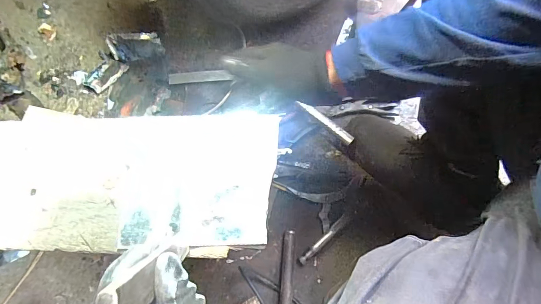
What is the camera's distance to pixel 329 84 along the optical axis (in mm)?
393

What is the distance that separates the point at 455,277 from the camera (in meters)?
0.235

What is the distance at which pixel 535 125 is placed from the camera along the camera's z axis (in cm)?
40.9

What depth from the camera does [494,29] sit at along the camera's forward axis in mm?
282

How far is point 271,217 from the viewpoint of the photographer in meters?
0.648

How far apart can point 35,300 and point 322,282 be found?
0.540 meters

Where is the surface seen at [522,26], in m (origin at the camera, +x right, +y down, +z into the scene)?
(0.209, -0.104, 0.271)

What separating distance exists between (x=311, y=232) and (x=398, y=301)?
1.413ft

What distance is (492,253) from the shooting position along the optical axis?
259mm

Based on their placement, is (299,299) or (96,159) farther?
(299,299)

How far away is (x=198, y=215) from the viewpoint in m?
0.367

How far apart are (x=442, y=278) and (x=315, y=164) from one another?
1.484ft

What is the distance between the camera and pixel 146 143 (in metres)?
0.388

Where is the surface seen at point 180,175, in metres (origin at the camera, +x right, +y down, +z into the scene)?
(-0.104, 0.027, 0.379)

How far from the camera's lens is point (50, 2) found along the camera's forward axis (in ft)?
2.575

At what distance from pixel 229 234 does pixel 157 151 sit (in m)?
0.131

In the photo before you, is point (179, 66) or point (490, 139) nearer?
point (490, 139)

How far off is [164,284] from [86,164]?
8.46 inches

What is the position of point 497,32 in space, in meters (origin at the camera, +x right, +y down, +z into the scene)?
(0.197, -0.104, 0.282)

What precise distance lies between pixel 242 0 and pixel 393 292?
0.464 m

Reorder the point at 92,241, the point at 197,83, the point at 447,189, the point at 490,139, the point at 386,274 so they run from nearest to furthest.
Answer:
the point at 386,274 → the point at 92,241 → the point at 490,139 → the point at 447,189 → the point at 197,83

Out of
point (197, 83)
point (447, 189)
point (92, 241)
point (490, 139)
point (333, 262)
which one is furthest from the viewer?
point (197, 83)

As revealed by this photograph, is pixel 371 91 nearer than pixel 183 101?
Yes
